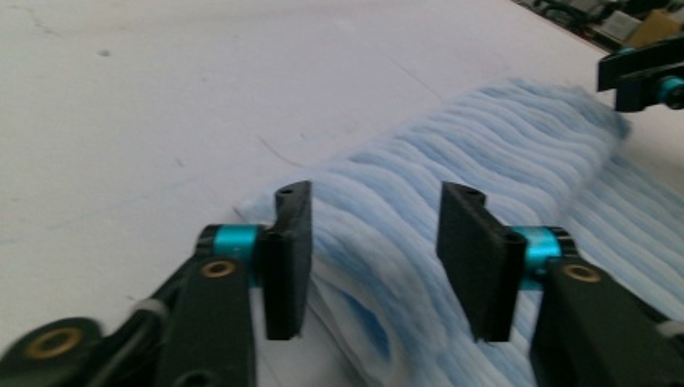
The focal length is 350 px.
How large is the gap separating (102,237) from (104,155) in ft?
0.148

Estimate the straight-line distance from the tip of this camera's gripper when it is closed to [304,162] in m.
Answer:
0.078

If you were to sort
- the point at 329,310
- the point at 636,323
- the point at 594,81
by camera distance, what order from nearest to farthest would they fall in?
the point at 636,323 < the point at 329,310 < the point at 594,81

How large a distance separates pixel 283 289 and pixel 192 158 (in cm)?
11.4

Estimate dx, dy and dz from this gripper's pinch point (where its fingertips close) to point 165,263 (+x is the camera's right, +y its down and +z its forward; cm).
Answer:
(-7.5, 1.8, 1.5)

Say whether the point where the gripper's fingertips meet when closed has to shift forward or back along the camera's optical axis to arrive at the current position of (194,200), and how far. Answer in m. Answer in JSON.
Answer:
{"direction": "forward", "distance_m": 0.037}

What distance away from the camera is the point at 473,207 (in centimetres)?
8.8

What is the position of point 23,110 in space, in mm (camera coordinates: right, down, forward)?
(-147, -39, 161)

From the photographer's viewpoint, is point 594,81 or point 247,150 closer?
point 247,150

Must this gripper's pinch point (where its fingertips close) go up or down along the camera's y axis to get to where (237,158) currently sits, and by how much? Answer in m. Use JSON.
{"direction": "up", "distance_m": 0.025}

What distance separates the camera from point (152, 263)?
127 mm

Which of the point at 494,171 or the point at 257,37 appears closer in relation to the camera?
the point at 494,171

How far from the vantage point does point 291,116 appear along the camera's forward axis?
20.5cm

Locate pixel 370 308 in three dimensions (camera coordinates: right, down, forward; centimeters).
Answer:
(0.8, 3.4, 10.4)

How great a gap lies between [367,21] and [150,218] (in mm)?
276

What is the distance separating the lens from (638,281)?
182 millimetres

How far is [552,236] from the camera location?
79 mm

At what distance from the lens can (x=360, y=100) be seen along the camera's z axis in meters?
0.234

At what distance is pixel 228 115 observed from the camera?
193 millimetres

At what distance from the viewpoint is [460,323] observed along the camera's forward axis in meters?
0.117

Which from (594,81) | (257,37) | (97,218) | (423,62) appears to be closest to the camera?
(97,218)

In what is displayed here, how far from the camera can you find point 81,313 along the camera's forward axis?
0.365 ft

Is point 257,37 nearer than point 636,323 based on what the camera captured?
No

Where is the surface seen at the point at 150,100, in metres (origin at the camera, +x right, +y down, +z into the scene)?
(-0.102, -0.050, 0.186)

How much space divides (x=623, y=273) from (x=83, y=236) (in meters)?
0.253

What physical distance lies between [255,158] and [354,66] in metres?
0.129
